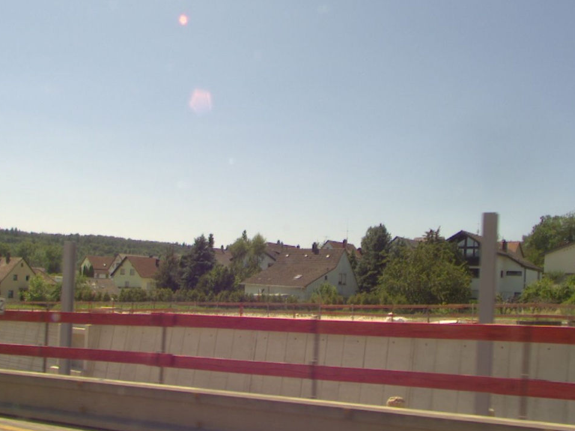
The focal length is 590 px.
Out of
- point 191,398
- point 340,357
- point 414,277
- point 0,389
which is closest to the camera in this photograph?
point 0,389

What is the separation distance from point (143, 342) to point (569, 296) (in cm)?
4267

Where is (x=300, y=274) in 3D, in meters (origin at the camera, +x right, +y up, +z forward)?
(1.61, -7.10, 74.25)

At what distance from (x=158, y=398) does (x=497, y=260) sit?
31700mm

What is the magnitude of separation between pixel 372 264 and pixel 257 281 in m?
16.4

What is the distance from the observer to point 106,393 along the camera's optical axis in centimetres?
3937

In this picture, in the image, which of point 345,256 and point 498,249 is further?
point 345,256

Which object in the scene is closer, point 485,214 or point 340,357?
point 485,214

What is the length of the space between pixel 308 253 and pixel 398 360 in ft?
155

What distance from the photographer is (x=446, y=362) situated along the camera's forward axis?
31.2 m

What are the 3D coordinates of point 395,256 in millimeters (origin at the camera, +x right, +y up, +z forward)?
(13589, -5099, 76472)

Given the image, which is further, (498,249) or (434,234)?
(434,234)

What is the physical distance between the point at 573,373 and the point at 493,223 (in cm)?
2212

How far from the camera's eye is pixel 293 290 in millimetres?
70129

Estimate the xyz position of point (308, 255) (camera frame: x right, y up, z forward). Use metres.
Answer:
(2.69, -5.11, 78.75)

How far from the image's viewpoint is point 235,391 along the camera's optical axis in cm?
3582

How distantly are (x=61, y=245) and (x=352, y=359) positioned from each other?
73.0ft

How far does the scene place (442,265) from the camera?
64.4 metres

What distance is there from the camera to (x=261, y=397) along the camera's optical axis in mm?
35008

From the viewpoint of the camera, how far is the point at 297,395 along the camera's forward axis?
1342 inches

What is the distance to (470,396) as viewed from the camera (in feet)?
98.8

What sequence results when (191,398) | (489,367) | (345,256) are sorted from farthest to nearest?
(345,256) > (191,398) > (489,367)

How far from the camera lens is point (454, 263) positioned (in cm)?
6138
